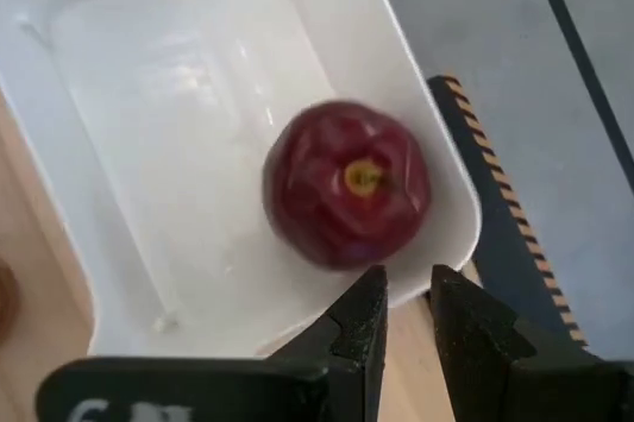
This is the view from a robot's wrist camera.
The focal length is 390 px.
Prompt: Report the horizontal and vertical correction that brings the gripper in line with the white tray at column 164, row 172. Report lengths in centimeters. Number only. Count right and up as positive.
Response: -11.5, 0.8

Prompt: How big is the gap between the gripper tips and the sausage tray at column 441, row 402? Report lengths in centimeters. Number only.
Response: sausage tray not found

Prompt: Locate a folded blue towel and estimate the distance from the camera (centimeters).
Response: not found

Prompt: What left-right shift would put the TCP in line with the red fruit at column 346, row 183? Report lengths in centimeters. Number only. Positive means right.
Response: -1.9

